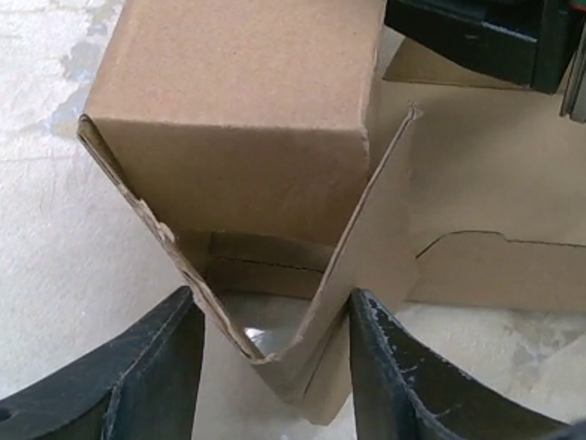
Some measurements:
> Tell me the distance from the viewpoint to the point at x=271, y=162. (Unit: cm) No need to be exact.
~12 centimeters
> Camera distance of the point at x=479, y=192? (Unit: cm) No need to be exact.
~23 centimeters
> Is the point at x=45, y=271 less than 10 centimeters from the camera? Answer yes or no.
No
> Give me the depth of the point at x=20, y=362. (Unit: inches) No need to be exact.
~7 inches
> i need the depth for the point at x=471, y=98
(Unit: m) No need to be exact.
~0.25 meters
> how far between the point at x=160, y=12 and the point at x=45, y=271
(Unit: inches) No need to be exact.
~4 inches
